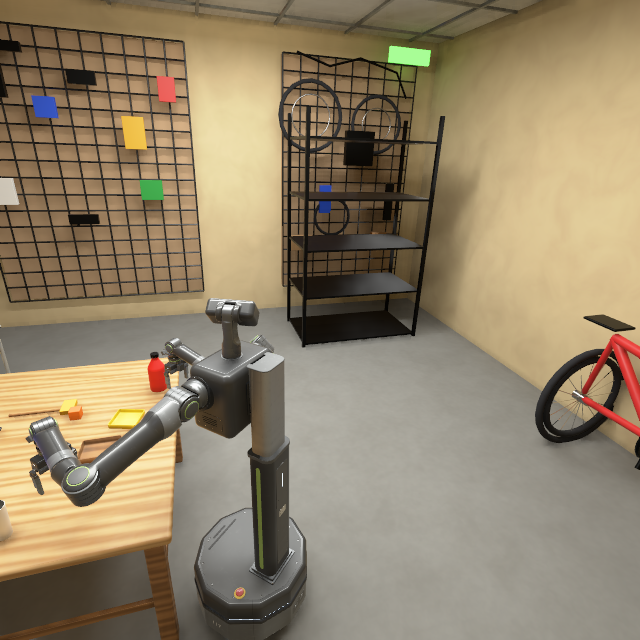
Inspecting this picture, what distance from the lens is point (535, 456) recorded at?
2.922 m

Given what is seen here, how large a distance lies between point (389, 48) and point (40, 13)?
11.336ft

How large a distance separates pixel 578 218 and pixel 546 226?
315 mm

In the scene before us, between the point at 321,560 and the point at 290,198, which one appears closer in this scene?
the point at 321,560

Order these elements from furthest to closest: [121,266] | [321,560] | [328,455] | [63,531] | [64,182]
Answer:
[121,266] > [64,182] > [328,455] > [321,560] > [63,531]

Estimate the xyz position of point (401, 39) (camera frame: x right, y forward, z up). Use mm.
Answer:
(950, 4683, 3271)

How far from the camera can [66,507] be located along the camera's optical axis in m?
1.492

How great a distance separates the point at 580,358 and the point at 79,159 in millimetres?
4842

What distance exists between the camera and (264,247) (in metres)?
5.150

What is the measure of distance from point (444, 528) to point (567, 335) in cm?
208.2

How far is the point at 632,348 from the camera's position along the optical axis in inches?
95.32

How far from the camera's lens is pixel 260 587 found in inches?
67.73

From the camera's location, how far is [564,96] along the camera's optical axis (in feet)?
10.769

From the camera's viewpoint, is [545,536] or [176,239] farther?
[176,239]

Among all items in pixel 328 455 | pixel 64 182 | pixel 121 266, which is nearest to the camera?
pixel 328 455

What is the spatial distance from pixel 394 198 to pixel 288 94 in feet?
5.661

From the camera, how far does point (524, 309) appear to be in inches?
152.50

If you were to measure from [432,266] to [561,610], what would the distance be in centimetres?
402.5

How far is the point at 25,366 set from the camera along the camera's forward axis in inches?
151.29

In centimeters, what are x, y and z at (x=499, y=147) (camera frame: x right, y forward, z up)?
(179.5, 401.5, 172.5)

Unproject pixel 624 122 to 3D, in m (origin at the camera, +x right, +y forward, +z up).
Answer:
(2.160, 2.849, 1.401)

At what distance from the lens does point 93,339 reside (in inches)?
174.08
